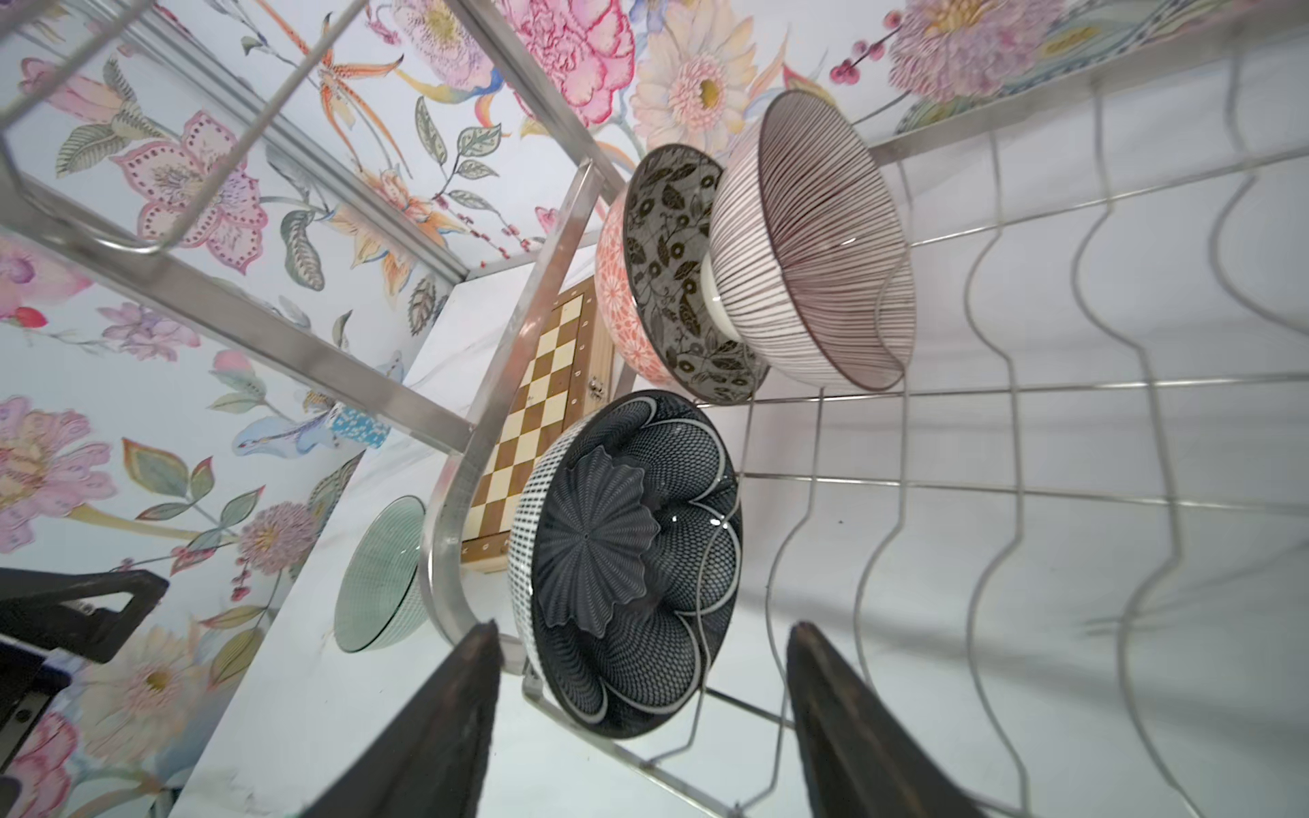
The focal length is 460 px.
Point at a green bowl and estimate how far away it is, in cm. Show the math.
Pixel: (380, 574)
Edges: (379, 514), (381, 648)
Size in pixels = √((381 − 379)² + (648 − 514)²) = 134 px
Real size ≈ 11.4 cm
Depth = focal length × real size ÷ size in pixels = 460 × 11.4 ÷ 134 = 39.1 cm
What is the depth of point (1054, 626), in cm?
17.0
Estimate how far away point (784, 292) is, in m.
0.147
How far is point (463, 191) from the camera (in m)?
0.628
